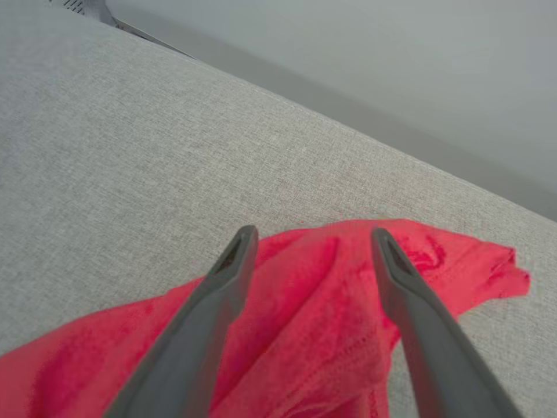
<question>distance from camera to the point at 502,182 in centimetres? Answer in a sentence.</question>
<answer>From the viewpoint of this photo, the point at 502,182 is 36 cm away.</answer>
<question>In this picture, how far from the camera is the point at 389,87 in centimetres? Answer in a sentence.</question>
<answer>The z-distance from the camera to the point at 389,87 is 34 cm.</answer>
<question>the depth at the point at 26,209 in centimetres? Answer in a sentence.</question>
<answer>The point at 26,209 is at a depth of 18 cm.</answer>
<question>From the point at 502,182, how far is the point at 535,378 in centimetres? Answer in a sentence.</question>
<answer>Measured point to point, the point at 502,182 and the point at 535,378 are 29 cm apart.</answer>
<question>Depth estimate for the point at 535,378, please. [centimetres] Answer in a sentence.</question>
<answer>The point at 535,378 sits 16 cm from the camera.</answer>
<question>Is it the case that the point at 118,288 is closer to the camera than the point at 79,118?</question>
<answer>Yep</answer>
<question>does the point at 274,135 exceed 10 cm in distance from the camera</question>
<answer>Yep</answer>
